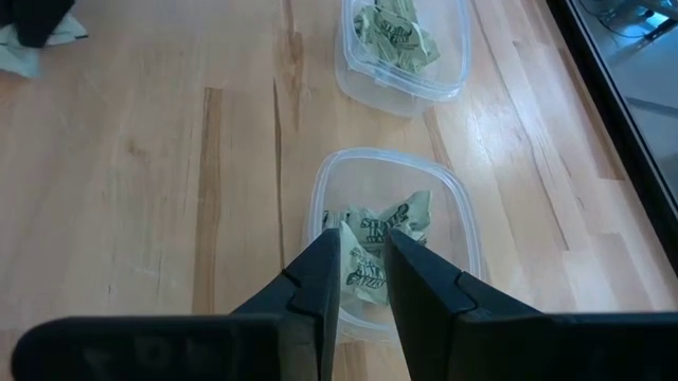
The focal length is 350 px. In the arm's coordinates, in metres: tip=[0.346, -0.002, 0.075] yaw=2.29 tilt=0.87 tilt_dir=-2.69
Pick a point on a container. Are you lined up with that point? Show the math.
Container: at (371, 178)
Spot straight below the gripper: (306, 292)
Gap right in the image ≈ 0.038 m
Gap up in the image ≈ 0.072 m
Image right, in the arm's axes = (cos(yaw), sin(yaw)) = (cos(2.29), sin(2.29)) = (-0.659, 0.752)
Image up, in the arm's axes = (-sin(yaw), cos(yaw)) = (-0.752, -0.659)
Move = gap right × image right + gap up × image up = 0.038 × (-0.659, 0.752) + 0.072 × (-0.752, -0.659) = (-0.079, -0.019) m
Target = tip + move = (0.346, -0.002) + (-0.079, -0.019) = (0.267, -0.021) m
Distance to move = √((-0.079)² + (-0.019)²) = 0.081 m
Lined up (within 0.02 m)? 0.081 ≥ 0.02, so no
